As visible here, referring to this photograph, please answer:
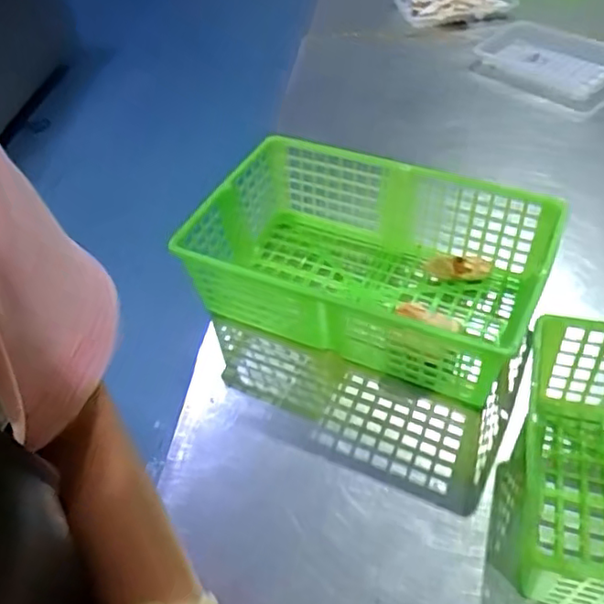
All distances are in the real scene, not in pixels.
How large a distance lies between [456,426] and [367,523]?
0.12 metres

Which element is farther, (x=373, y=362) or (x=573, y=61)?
(x=573, y=61)

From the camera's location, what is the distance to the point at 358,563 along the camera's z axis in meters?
0.49

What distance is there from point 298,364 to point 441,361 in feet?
0.48

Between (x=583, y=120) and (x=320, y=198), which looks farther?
(x=583, y=120)

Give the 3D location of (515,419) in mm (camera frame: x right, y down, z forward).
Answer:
(193, 106, 567)

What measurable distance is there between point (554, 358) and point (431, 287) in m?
0.17

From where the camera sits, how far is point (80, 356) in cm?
33.1

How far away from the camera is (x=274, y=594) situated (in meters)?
0.48

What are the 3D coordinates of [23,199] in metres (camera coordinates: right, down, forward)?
(-0.132, -0.049, 0.297)

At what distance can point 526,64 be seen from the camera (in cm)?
98.2

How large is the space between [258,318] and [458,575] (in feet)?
1.01

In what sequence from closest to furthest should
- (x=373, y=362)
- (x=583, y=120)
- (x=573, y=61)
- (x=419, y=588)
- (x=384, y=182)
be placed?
(x=419, y=588), (x=373, y=362), (x=384, y=182), (x=583, y=120), (x=573, y=61)

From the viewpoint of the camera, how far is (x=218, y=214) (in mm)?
663

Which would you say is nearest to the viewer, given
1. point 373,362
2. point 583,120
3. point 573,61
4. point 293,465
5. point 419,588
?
point 419,588

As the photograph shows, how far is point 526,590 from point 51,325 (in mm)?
380

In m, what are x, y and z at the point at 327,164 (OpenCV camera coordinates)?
(0.028, -0.154, 0.702)

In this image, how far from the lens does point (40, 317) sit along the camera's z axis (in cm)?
30.5

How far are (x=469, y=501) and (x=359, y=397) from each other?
0.444ft

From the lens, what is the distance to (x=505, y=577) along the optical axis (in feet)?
1.59

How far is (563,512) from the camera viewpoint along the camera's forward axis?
51.0cm

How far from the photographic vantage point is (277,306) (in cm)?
65.4

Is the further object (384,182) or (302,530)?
(384,182)
